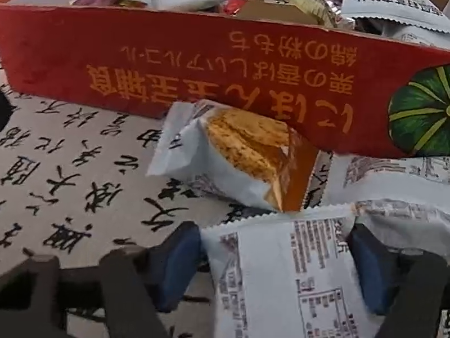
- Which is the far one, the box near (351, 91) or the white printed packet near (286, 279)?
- It's the box.
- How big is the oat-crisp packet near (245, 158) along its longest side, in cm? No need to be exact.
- Looks like 7 cm.
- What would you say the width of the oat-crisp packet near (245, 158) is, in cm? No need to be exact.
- Probably around 4 cm.
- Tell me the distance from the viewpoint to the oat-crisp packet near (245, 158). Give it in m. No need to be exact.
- 0.17 m.
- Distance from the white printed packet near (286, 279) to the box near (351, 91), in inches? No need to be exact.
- Around 4 in, point to point.
